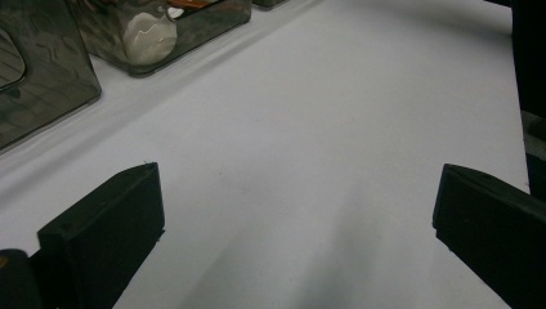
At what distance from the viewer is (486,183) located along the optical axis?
0.070 m

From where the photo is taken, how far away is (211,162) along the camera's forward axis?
6.28 inches

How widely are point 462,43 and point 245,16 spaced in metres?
0.249

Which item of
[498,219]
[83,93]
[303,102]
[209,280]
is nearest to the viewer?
[498,219]

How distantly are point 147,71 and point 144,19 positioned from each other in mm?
36

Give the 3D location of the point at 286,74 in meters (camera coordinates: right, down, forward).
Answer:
(0.011, -0.067, 0.231)

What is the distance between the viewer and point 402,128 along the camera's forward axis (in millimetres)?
203

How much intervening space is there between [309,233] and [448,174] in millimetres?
76

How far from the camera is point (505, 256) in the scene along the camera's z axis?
0.064 meters

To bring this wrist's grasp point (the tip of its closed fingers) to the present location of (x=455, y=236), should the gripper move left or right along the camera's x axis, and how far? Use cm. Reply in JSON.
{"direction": "right", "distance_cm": 4.1}

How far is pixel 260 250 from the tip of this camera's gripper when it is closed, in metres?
0.043

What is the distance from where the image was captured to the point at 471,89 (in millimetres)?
252

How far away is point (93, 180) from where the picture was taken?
0.142 metres

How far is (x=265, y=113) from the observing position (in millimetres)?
194

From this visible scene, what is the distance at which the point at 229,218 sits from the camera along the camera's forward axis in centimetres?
13.8

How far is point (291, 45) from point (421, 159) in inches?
6.15

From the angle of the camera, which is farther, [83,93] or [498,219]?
[83,93]

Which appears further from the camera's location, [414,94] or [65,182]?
[414,94]

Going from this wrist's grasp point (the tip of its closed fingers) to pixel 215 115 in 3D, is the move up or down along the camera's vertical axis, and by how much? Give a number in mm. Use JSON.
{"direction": "up", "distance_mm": 34}

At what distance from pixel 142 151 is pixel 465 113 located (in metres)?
0.241

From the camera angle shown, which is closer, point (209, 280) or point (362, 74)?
point (209, 280)

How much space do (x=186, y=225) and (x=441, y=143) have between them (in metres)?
0.177

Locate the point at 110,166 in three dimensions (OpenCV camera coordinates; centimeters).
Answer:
(-8.7, 0.6, 14.9)

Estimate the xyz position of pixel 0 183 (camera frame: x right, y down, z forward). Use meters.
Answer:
(-0.132, 0.014, 0.135)

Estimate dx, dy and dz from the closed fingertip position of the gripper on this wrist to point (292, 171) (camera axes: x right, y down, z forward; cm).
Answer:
(0.2, 0.3, 4.9)

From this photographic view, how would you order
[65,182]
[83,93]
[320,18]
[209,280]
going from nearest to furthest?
[209,280] → [65,182] → [83,93] → [320,18]

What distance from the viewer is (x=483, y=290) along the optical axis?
129mm
